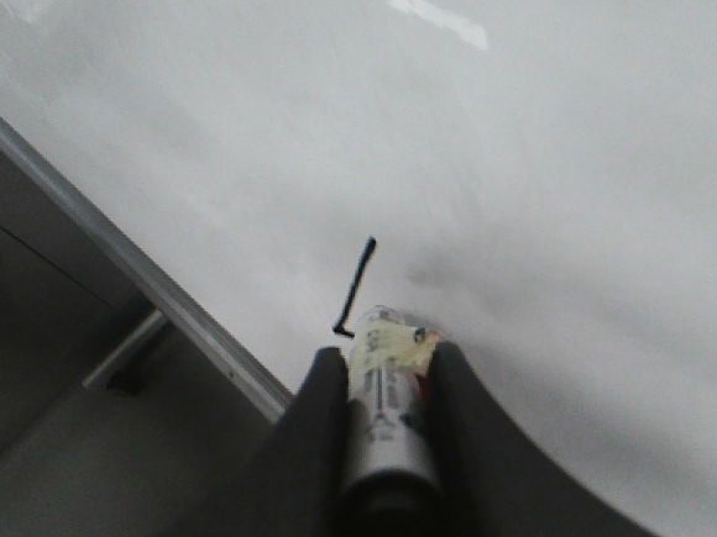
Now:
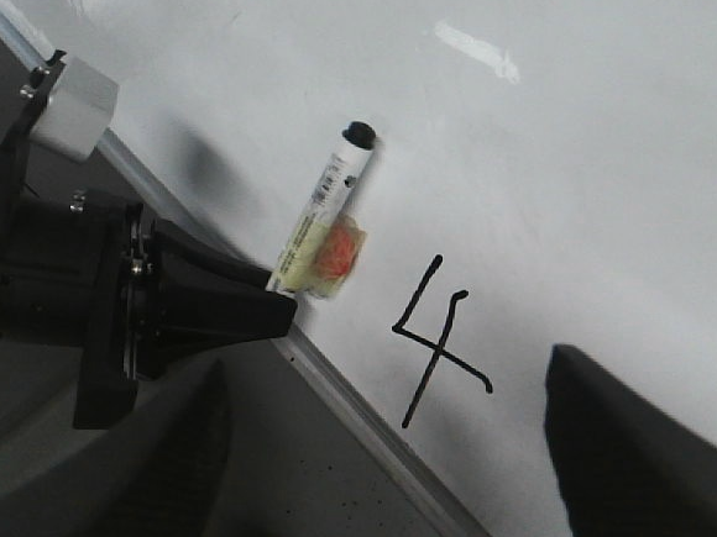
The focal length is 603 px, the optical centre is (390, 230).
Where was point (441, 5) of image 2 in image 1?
out of view
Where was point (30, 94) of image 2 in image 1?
moved
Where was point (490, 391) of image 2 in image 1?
hidden
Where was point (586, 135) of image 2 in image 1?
[517, 74]
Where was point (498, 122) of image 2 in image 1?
[417, 72]
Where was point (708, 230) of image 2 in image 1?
[670, 171]
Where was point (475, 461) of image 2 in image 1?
hidden
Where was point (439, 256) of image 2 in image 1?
[370, 236]
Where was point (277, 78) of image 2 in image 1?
[172, 51]
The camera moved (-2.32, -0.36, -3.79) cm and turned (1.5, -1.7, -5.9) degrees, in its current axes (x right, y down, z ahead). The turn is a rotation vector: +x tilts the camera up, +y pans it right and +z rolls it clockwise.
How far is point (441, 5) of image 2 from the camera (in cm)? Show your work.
Match in image 1: out of view, so can't triangulate
Estimated depth ≈ 25.5 cm
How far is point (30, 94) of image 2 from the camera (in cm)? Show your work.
Match in image 1: it moved, so can't triangulate
Estimated depth ≈ 22.4 cm
